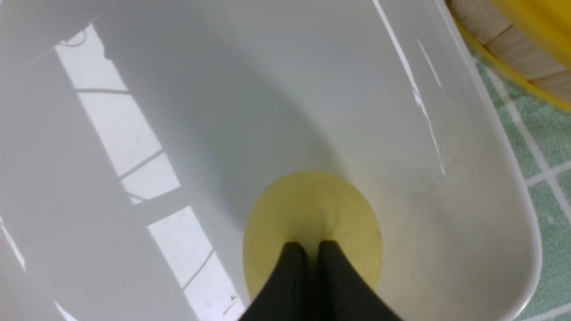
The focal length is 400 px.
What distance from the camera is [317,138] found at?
0.165m

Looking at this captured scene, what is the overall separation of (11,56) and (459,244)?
219 millimetres

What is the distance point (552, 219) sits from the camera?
15.4cm

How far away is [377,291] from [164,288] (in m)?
0.098

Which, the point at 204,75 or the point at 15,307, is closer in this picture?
the point at 204,75

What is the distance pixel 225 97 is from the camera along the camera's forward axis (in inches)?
6.79

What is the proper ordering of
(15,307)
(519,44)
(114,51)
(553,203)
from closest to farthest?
(519,44)
(553,203)
(114,51)
(15,307)

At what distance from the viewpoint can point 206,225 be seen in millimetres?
181

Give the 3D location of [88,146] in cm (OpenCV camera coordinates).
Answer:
(-9.7, -1.0, 19.2)

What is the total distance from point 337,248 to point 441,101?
68mm

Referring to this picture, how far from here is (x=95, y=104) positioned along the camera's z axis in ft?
0.619

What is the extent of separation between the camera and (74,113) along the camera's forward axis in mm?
192

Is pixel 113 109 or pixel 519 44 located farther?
pixel 113 109

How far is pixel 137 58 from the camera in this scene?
0.181 m

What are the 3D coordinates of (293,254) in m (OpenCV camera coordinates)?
(0.000, 0.023, 0.105)

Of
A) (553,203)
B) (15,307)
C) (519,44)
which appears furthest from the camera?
(15,307)

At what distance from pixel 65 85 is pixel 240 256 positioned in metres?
0.115

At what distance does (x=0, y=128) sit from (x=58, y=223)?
0.056 m

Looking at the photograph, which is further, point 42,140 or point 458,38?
point 42,140

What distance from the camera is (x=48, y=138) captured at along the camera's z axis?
0.197 metres

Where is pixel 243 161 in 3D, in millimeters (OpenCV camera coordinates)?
(-22, -3, 174)

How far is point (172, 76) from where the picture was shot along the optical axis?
0.583 feet
